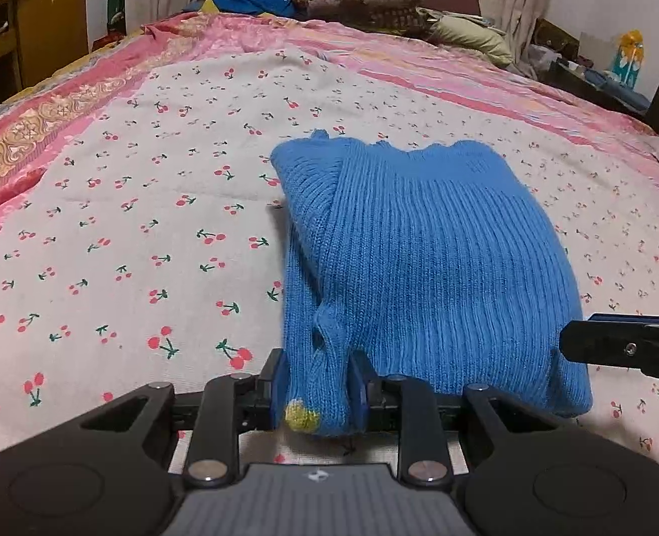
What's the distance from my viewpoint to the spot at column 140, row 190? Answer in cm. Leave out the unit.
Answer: 26.8
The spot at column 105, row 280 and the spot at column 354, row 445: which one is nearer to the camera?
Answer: spot at column 354, row 445
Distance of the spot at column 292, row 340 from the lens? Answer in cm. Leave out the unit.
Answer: 16.6
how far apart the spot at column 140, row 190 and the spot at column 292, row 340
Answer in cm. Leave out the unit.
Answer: 19.4
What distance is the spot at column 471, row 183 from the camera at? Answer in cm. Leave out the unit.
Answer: 23.2
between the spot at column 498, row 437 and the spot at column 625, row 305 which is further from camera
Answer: spot at column 625, row 305
